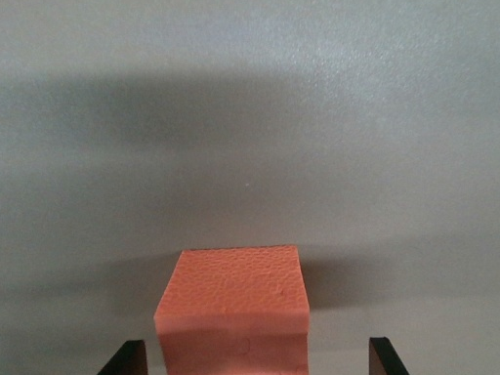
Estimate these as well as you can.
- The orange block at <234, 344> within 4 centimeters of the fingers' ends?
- Yes.
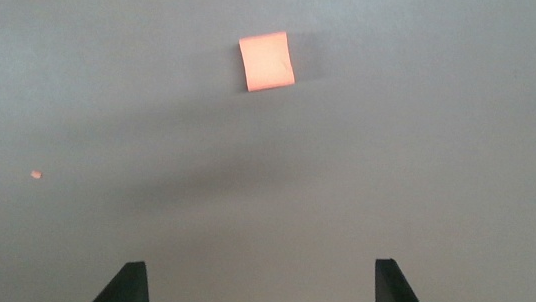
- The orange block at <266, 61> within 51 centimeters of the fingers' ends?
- Yes.
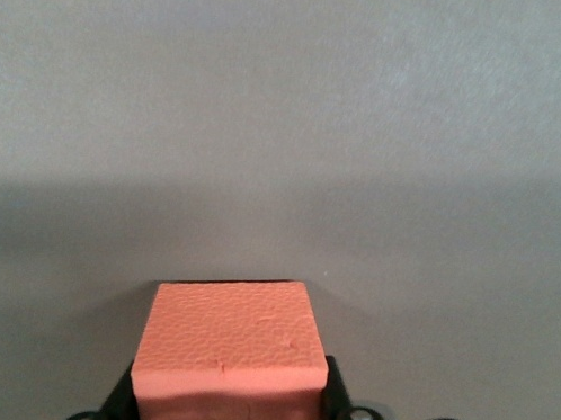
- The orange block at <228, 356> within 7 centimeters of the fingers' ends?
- Yes.
